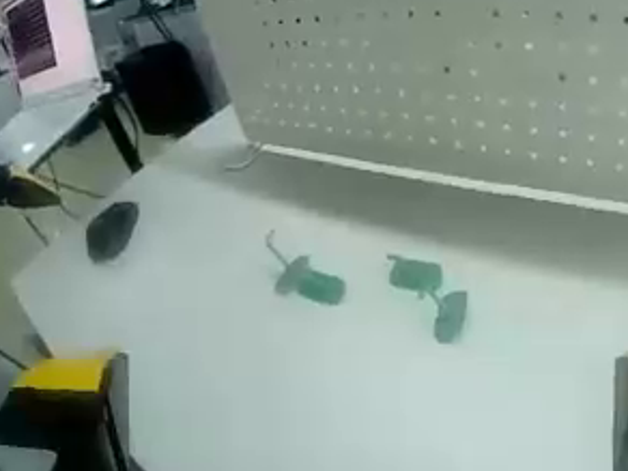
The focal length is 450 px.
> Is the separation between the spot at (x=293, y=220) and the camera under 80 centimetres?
yes
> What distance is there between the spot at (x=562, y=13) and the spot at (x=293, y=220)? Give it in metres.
0.326 metres
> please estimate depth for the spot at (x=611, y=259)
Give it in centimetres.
31.1 centimetres
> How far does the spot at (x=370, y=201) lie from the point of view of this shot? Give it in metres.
0.466 metres
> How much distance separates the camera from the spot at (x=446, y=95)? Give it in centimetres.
37.5 centimetres
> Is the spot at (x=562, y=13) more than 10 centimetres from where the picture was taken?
yes
